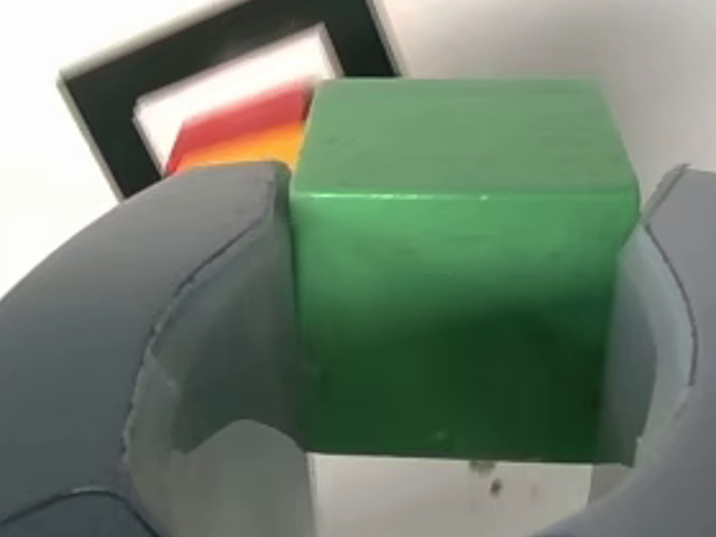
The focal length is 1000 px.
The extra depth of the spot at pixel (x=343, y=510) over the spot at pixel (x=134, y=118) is 7 cm.
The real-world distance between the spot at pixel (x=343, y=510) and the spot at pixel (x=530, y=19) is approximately 19 cm.
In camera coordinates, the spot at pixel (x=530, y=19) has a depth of 29 cm.
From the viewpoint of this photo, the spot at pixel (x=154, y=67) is 30 cm away.
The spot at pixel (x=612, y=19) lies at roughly 30 cm from the camera.
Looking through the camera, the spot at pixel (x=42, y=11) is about 29 cm away.
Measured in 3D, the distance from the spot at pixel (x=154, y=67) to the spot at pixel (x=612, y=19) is 14 cm.
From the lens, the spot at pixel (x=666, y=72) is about 30 cm away.
